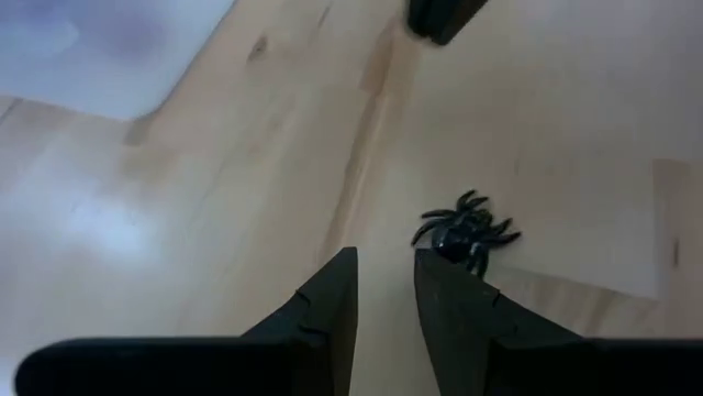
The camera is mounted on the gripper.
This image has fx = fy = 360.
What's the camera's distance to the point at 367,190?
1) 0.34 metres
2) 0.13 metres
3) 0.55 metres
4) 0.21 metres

2

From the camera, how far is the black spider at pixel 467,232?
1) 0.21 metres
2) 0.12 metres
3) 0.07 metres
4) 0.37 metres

2

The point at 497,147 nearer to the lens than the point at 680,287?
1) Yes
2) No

2

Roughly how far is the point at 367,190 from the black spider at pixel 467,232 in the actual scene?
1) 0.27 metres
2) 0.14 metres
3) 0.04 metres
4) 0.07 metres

3

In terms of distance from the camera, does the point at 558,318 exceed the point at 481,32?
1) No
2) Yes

1

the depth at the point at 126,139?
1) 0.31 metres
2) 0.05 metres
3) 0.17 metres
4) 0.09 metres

3

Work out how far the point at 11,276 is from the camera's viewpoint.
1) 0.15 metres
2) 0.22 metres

1

